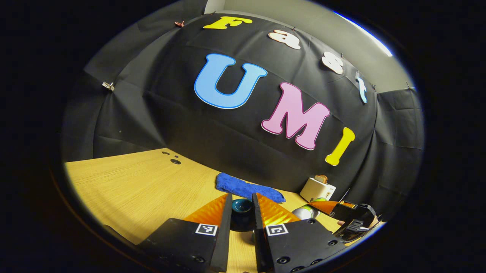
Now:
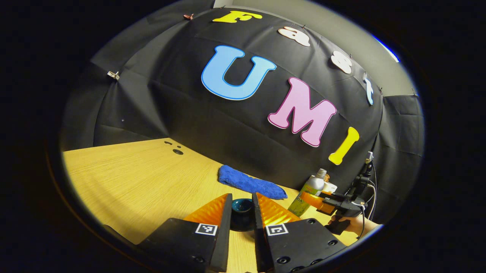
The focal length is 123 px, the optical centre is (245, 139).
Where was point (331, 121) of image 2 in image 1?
[325, 124]
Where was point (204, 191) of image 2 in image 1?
[202, 198]
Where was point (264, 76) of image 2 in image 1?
[256, 82]
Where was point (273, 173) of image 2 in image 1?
[270, 179]
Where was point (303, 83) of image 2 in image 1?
[295, 88]
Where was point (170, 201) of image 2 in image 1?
[171, 210]
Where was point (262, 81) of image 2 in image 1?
[254, 88]
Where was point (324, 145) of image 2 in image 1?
[319, 147]
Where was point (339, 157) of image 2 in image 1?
[336, 158]
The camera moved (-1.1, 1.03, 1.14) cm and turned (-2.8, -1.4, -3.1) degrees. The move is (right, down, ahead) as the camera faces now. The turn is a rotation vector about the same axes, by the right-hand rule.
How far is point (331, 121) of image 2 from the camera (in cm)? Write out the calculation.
Same point in image 1: (325, 124)
Lens distortion: too large to triangulate
Estimated depth ~ 61.4 cm
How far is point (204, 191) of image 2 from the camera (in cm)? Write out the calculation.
Same point in image 1: (202, 198)
Lens distortion: too large to triangulate
Estimated depth ~ 32.8 cm
